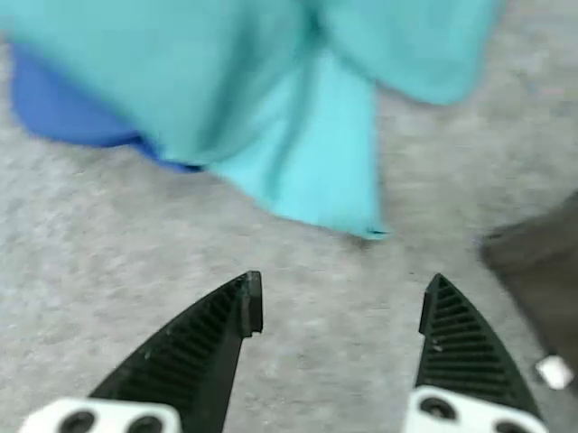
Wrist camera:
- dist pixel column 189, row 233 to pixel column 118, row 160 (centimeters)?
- 4.4 cm
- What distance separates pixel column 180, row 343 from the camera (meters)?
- 0.096 m
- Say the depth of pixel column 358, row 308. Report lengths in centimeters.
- 19.5 cm
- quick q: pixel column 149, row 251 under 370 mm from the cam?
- Yes
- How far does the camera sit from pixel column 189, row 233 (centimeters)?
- 18.6 cm
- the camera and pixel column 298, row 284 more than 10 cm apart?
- Yes
